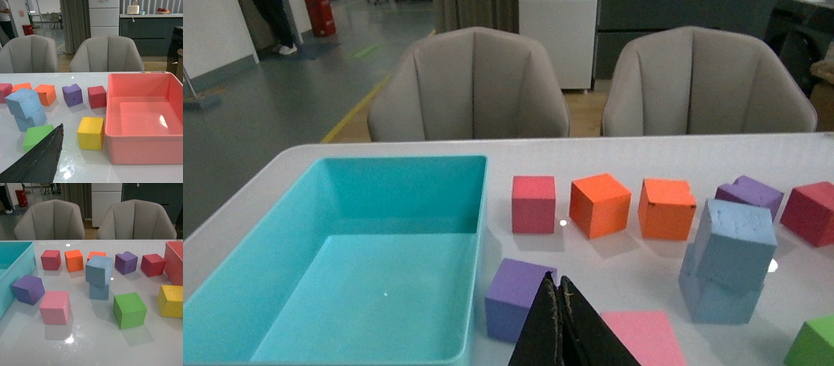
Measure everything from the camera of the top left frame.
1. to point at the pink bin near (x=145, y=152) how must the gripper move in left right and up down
Right: 7.6 centimeters, down: 21.3 centimeters
